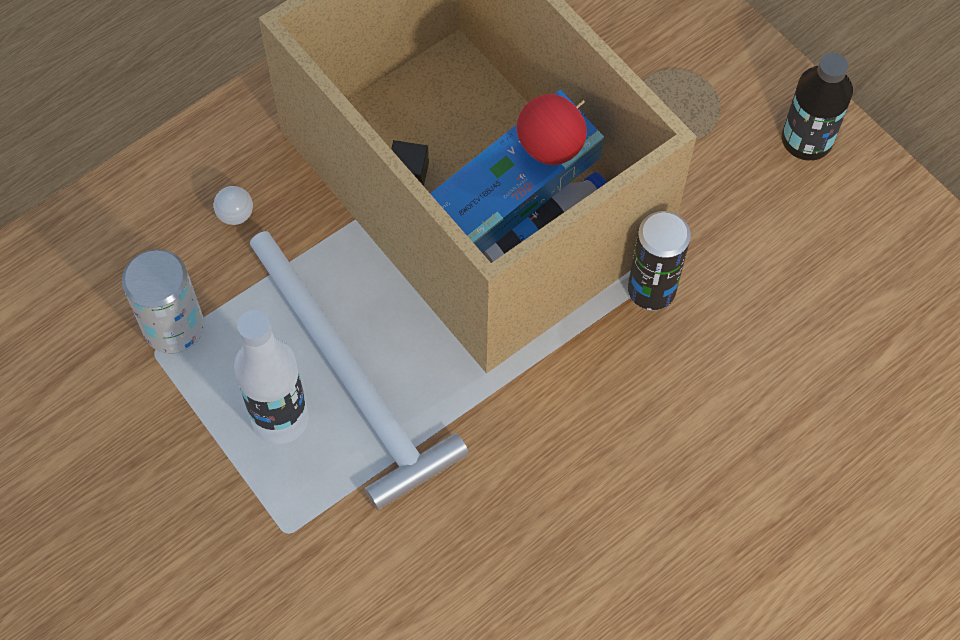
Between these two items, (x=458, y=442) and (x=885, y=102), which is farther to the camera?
(x=885, y=102)

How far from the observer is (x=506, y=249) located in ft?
5.661

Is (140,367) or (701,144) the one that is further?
(701,144)

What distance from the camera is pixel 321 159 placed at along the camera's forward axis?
70.02 inches

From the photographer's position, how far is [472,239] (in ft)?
5.449

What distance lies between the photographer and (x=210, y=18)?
271.4 cm

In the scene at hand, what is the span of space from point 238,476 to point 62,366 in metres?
0.231

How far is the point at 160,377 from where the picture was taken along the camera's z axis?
172.7cm

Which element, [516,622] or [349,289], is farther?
[349,289]

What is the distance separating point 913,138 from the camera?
8.604 feet

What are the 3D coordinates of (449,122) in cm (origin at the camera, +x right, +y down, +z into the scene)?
(-3.5, -22.6, 185.9)

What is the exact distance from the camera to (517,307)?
1.637 m

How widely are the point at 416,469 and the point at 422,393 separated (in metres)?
0.098

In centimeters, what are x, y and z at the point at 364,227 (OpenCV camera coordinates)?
(-12.8, -10.2, 179.6)

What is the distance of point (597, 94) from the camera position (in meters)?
1.700

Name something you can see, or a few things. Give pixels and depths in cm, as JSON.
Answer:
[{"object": "can", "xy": [163, 300], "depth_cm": 163.0}, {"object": "ball", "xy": [233, 205], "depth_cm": 177.0}]

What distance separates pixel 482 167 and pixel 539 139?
0.086 m

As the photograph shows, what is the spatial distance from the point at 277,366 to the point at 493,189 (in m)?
0.299
